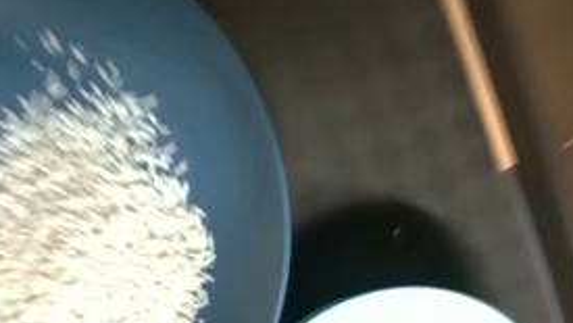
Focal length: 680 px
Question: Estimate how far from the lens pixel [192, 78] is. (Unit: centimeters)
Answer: The depth is 23.7 cm.

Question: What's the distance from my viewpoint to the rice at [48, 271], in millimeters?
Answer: About 245 mm from the camera.

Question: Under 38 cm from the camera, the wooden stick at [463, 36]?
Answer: yes

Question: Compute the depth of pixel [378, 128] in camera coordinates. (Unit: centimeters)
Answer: It's 26.2 cm away.

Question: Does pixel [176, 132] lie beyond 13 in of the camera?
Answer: no

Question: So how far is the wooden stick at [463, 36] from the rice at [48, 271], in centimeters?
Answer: I'd say 17.8 cm.

